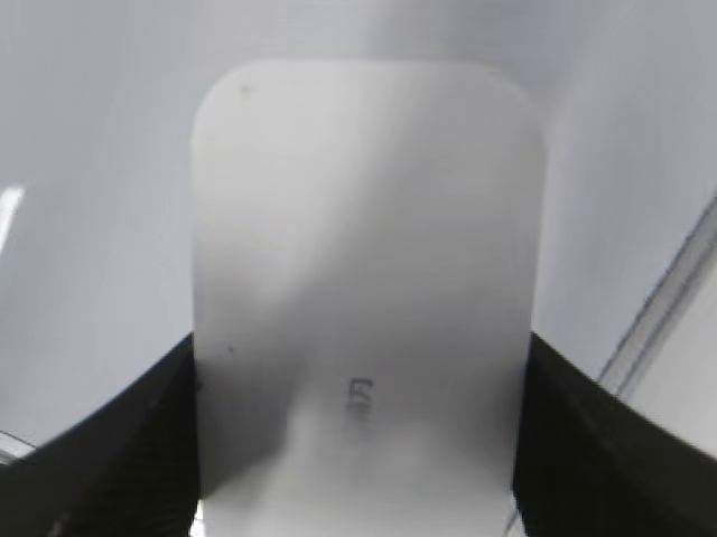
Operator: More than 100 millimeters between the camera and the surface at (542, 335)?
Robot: Yes.
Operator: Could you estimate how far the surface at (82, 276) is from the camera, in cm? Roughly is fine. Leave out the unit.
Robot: 30
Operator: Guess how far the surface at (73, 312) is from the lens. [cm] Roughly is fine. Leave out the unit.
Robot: 30
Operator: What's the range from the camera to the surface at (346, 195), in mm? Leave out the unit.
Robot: 95
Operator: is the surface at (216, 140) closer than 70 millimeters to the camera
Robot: No.
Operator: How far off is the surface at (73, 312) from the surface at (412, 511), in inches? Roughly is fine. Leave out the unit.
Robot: 10
